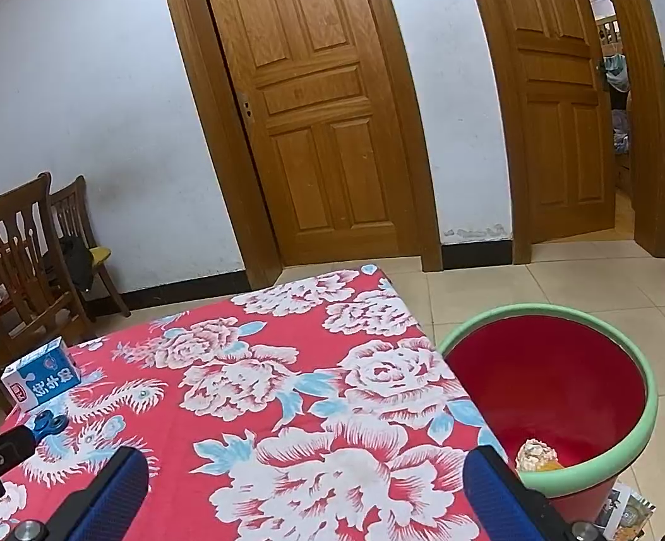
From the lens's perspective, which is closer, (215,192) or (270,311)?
(270,311)

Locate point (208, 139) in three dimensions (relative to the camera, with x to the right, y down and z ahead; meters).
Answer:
(-0.586, -0.656, 1.757)

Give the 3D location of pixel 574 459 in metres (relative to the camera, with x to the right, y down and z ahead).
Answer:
(0.346, 0.243, 0.417)

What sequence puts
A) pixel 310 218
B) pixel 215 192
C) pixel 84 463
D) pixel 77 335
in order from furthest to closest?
pixel 310 218 → pixel 215 192 → pixel 77 335 → pixel 84 463

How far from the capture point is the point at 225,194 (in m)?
1.869

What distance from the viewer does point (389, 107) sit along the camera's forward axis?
1.763 meters

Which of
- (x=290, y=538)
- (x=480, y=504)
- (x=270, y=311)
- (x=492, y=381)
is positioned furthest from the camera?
(x=270, y=311)

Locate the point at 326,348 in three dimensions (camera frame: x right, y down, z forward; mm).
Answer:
(-6, 81, 398)

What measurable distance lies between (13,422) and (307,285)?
1.577ft

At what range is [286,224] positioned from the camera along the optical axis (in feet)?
7.128

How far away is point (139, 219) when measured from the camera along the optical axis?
78.16 inches

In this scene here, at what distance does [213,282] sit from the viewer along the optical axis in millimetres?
2079

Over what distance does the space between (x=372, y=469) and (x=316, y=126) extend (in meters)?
1.887

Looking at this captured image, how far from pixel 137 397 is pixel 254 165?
1.846m

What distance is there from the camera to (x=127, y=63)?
1620 mm

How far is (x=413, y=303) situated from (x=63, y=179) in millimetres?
2123

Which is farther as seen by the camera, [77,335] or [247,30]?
[247,30]

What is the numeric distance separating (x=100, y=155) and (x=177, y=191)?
56.1 centimetres

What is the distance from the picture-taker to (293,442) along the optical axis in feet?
0.921

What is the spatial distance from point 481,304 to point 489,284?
0.586 feet

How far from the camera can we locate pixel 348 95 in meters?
1.795

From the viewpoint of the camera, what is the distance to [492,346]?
0.433 metres

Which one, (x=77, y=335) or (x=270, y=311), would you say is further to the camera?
(x=77, y=335)
